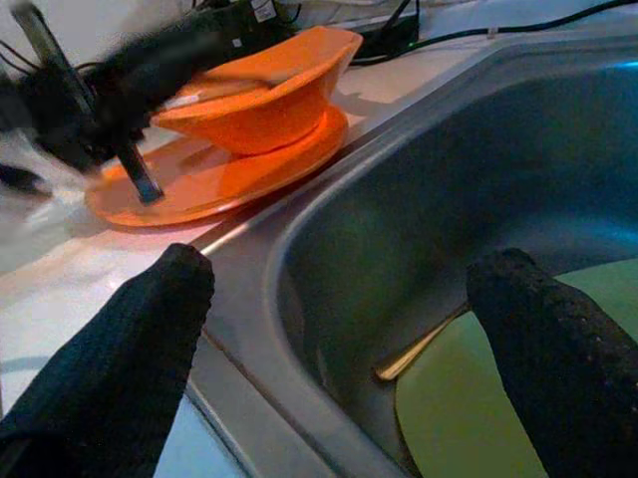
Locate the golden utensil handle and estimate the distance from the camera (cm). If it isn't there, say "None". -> (418,348), 33.6 centimetres
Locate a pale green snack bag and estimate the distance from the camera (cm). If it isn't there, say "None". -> None
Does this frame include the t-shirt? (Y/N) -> N
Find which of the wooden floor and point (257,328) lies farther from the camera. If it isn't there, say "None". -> None
